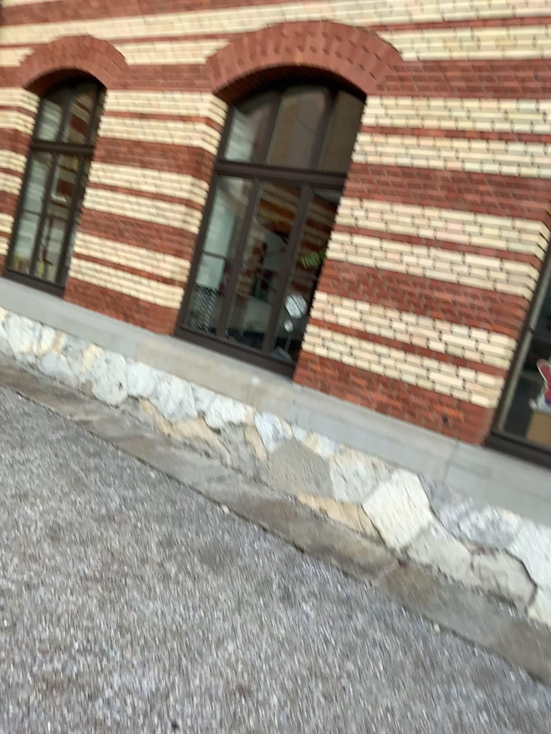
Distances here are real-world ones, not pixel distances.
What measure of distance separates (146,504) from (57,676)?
76.0 inches

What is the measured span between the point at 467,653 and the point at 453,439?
1437 mm

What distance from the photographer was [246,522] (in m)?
4.45

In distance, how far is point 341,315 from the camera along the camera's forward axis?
4859 mm

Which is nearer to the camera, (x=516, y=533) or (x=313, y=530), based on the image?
(x=516, y=533)

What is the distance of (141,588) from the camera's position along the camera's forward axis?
318cm

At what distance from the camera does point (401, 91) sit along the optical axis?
15.3ft

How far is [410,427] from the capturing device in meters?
4.45

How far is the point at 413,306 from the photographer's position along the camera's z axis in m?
4.51

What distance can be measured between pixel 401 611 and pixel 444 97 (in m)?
3.58

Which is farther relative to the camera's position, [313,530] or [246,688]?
[313,530]

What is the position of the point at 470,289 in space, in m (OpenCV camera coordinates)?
(1.37, -0.49, 4.27)

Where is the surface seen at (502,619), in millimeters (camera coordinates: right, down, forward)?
(1414, 1619, 3785)

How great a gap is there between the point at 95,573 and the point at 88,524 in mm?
591

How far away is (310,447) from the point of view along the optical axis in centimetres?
477

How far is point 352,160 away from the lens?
4.94 metres

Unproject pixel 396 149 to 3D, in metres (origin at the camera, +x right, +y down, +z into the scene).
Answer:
(0.93, -1.62, 4.69)

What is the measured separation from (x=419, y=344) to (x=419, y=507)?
1168 millimetres

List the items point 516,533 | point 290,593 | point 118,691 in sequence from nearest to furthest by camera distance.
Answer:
point 118,691 → point 290,593 → point 516,533

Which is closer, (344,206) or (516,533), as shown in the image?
(516,533)

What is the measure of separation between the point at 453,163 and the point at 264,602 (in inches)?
128

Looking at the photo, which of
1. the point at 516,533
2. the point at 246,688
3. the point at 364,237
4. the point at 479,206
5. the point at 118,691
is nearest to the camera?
the point at 118,691

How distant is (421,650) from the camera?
3.27 meters
